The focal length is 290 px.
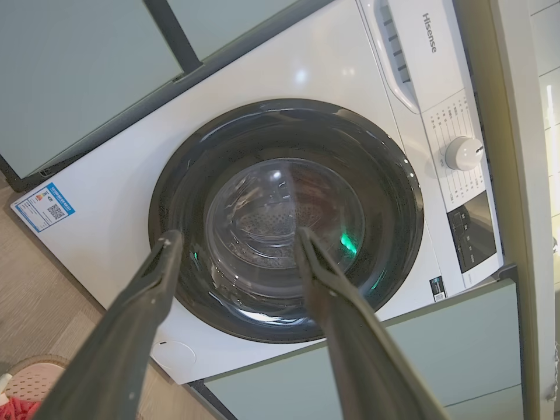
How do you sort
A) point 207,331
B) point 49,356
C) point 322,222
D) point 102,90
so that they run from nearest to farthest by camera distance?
point 49,356, point 102,90, point 322,222, point 207,331

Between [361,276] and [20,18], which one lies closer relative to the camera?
[20,18]

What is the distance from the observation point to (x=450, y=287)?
624mm

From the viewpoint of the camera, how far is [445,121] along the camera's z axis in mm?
485

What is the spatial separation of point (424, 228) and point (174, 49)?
1.713 feet

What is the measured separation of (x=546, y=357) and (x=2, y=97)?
128.4cm

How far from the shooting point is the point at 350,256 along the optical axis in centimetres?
57.2

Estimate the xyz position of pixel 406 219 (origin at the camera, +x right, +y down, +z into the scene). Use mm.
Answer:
(214, 16, 514)

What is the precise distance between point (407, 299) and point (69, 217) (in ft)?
2.287

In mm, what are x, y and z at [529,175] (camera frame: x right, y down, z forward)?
(432, -60, 531)

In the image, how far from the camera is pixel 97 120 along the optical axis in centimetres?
43.1

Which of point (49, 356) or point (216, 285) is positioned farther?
point (216, 285)

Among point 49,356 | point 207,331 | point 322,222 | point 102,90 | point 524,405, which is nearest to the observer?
point 49,356

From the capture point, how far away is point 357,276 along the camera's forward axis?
572 millimetres

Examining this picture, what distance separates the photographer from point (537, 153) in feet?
1.690

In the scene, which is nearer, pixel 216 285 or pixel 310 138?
pixel 310 138

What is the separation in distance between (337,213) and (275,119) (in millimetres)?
215

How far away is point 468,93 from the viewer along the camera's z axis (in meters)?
0.480

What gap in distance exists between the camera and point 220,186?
0.485m

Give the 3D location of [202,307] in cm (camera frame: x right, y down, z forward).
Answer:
(-15.4, 19.3, 55.9)

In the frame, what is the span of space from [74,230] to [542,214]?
88.5 centimetres

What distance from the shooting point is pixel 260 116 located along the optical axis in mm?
407

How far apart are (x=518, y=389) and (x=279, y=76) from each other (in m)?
1.022
